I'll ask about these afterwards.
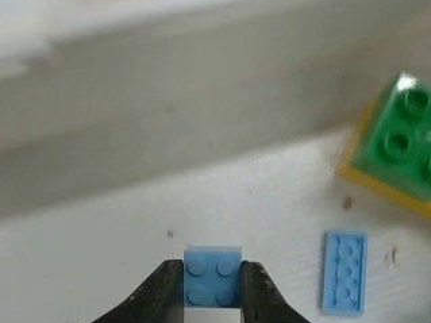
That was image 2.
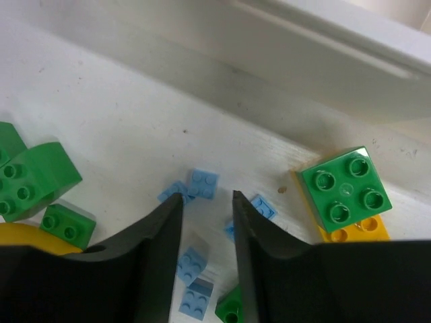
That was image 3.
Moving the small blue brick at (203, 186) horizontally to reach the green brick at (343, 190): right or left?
right
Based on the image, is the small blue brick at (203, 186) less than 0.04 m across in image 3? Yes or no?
Yes
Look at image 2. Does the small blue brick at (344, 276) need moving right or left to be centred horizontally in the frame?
left
